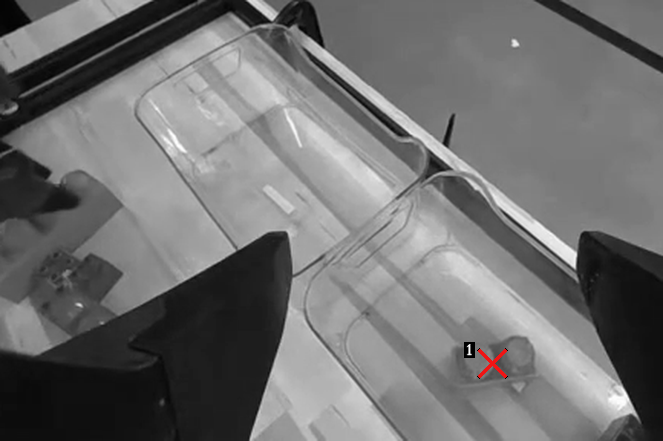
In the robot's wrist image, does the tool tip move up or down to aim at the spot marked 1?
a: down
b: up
a
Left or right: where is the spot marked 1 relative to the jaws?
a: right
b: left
a
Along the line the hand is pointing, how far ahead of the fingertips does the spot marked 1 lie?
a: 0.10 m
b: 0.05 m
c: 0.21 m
c
